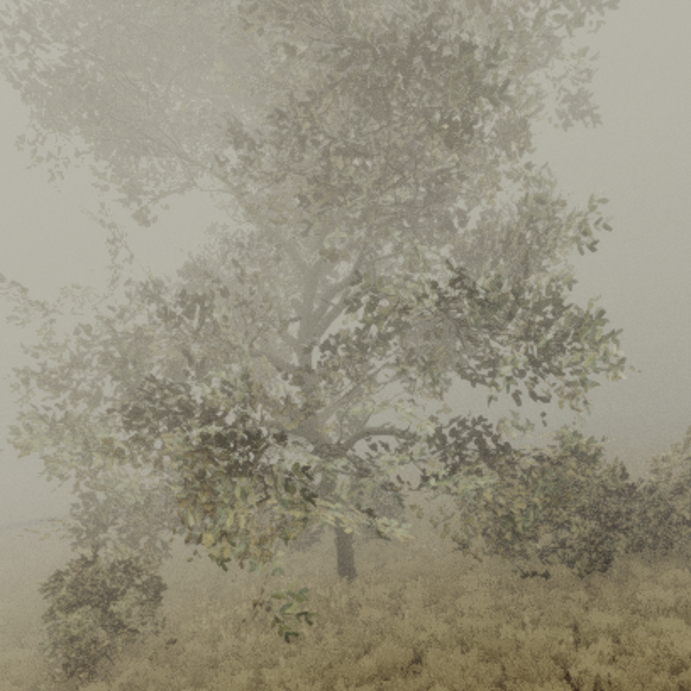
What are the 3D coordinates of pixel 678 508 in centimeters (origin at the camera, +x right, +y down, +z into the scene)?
(810, 402, 1240)

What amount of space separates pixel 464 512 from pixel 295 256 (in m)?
7.99

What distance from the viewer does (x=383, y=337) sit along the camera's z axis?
10753mm

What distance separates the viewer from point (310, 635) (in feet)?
34.7

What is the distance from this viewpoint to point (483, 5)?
8.76 metres

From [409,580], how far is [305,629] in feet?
13.2

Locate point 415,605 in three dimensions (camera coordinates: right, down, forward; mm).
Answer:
(1634, 6042, 11735)

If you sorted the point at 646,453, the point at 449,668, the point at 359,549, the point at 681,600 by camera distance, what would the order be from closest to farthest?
1. the point at 449,668
2. the point at 681,600
3. the point at 359,549
4. the point at 646,453

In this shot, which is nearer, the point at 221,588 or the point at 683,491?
the point at 683,491

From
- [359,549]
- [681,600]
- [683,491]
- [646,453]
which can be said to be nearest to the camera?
[681,600]

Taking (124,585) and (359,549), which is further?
(359,549)

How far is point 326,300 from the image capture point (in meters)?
12.6

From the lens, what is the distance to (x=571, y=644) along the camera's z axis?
28.8ft

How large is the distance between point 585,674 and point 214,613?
813cm

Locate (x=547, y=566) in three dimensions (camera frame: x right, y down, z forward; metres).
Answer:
(4.86, 5.34, 12.18)

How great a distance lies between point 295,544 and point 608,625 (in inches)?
431

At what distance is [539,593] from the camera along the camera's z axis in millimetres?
10735

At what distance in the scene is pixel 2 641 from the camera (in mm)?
12172

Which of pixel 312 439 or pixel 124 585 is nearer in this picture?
pixel 124 585

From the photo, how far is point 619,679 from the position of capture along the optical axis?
7070 mm

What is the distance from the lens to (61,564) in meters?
19.9
